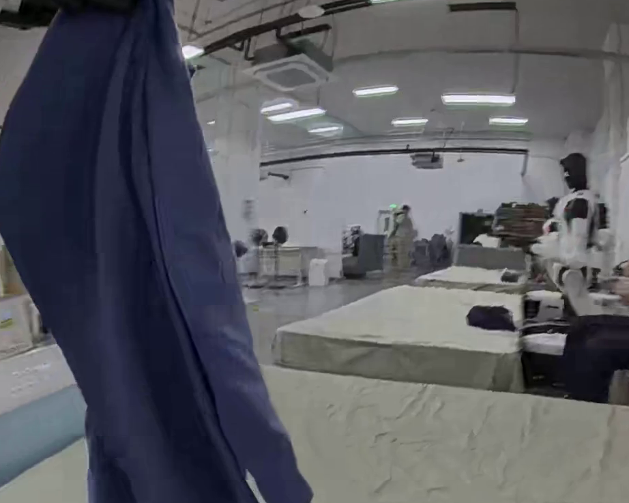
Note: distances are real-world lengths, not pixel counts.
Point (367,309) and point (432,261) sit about 575cm from each other.
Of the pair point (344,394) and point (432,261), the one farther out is point (432,261).
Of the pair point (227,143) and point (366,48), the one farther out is point (227,143).
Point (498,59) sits 615cm from the camera.
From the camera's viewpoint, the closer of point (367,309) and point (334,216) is point (367,309).
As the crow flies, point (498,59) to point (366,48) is 239cm.
